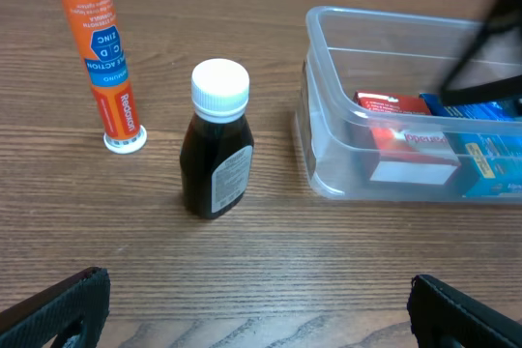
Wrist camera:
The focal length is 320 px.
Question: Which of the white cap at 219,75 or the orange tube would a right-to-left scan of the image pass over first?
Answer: the white cap

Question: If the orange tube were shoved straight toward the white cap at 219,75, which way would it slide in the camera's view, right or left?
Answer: right

